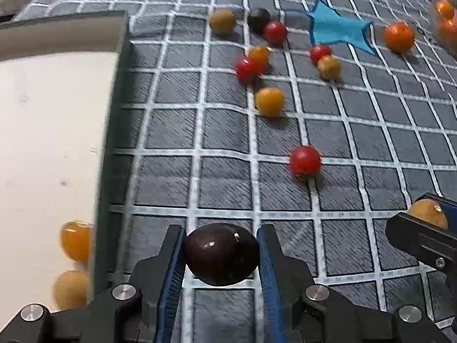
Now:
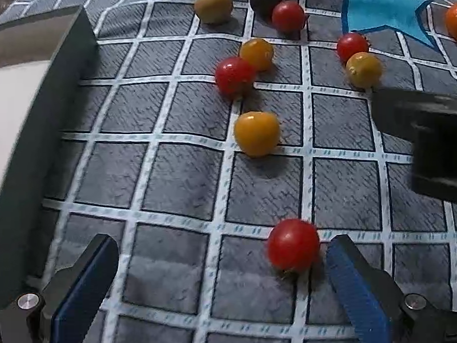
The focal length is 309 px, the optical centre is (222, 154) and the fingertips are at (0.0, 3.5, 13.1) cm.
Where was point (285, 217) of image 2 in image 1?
[294, 151]
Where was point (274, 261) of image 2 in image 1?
[296, 170]
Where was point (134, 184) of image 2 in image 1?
[192, 133]
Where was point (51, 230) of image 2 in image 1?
[128, 169]
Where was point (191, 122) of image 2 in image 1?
[224, 96]
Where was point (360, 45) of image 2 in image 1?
[325, 52]
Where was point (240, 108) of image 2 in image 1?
[253, 89]
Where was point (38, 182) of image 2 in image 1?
[112, 138]
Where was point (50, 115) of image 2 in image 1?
[119, 92]
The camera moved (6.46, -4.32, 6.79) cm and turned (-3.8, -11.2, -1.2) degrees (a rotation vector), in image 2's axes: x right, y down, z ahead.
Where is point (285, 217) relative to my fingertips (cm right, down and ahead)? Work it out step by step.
Same point in image 1: (294, 151)
Lens distortion: small
With the camera's turn undone = (294, 151) rotated by (3.8, 11.2, 1.2) degrees = (362, 132)
Disparity in y = 132 − 217 = -85 px
Pixels from centre = 132 − 154 = -22 px
Depth = (focal length × move down − pixels from centre × move ahead) ÷ disparity = (309 × (-4.32) − (-22) × 6.79) ÷ (-85) = (-1334.88 − (-149.38)) ÷ (-85) = -1185.5 ÷ (-85) = 13.9 cm
Right of the camera = (x − centre x) × depth ÷ focal length = (285 − 222) × 13.9 ÷ 309 = 2.8 cm
Down from the camera = (y − centre y) × depth ÷ focal length = (217 − 154) × 13.9 ÷ 309 = 2.8 cm
From the fingertips = (right, down, depth) − fingertips = (2.8, 2.8, 13.9) − (0.0, 3.5, 13.1) = (2.8, -0.7, 0.8) cm
Would closing now pinch that exact spot? maybe
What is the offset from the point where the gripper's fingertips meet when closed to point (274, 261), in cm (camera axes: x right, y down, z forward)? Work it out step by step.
Same point in image 1: (296, 170)
Lens distortion: small
With the camera's turn undone = (296, 170) rotated by (3.8, 11.2, 1.2) degrees = (364, 152)
Disparity in y = 152 − 261 = -109 px
Pixels from centre = 152 − 154 = -2 px
Depth = (focal length × move down − pixels from centre × move ahead) ÷ disparity = (309 × (-4.32) − (-2) × 6.79) ÷ (-109) = (-1334.88 − (-13.58)) ÷ (-109) = -1321.3 ÷ (-109) = 12.1 cm
Right of the camera ≈ 2.2 cm
Down from the camera ≈ 4.4 cm
From the fingertips = (right, down, depth) − fingertips = (2.2, 4.4, 12.1) − (0.0, 3.5, 13.1) = (2.2, 0.9, -1.0) cm
Would closing now pinch that exact spot? maybe
